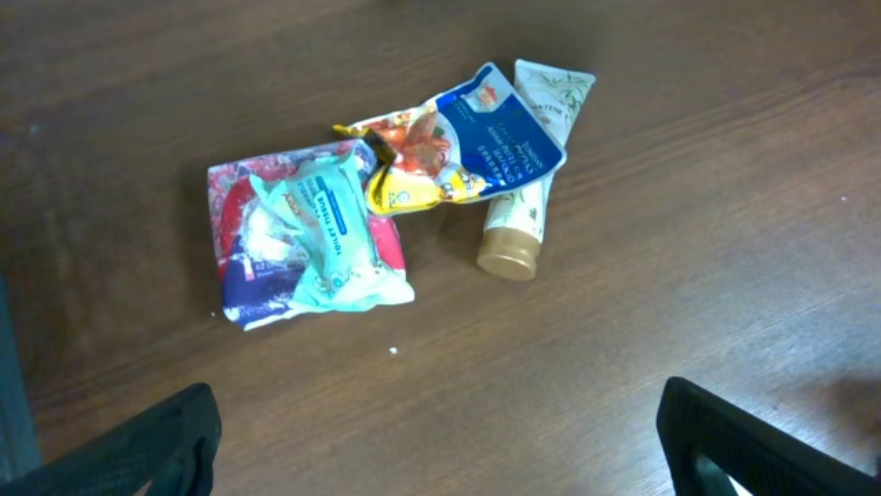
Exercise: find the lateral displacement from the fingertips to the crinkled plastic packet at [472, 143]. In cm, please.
I'd say 2.7 cm to the right.

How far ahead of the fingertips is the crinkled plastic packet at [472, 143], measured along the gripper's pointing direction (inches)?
That'd be 12.2 in.

